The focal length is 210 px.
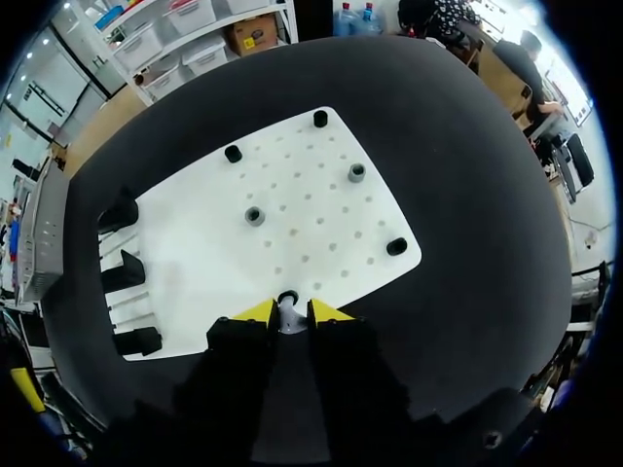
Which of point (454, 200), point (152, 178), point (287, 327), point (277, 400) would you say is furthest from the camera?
point (152, 178)

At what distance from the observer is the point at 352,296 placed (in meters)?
0.13

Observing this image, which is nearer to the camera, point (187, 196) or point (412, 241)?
point (412, 241)

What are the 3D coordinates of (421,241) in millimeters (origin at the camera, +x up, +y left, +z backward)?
(-11, -93, -138)

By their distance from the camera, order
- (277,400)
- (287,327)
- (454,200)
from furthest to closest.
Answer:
(454,200), (277,400), (287,327)

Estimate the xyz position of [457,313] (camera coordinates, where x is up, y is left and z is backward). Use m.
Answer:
(-0.071, -0.128, -0.120)

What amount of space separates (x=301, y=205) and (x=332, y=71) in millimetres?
180

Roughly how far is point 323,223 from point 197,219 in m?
0.10

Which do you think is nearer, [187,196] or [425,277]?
[425,277]

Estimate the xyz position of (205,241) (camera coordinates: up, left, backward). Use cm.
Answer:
(-1.1, 7.2, -14.6)

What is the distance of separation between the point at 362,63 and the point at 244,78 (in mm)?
152

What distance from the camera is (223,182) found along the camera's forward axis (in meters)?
0.16

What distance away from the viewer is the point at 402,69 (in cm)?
19.0

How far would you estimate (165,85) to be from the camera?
936 millimetres

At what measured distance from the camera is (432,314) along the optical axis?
0.12m

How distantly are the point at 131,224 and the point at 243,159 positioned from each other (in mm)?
127

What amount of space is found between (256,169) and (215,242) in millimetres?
65

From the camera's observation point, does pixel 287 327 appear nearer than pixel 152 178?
Yes

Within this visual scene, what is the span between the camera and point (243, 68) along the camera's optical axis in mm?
209

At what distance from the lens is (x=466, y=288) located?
0.407 ft

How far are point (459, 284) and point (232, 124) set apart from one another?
0.26 m

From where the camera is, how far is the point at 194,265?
14.3 centimetres

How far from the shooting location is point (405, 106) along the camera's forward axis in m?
0.17
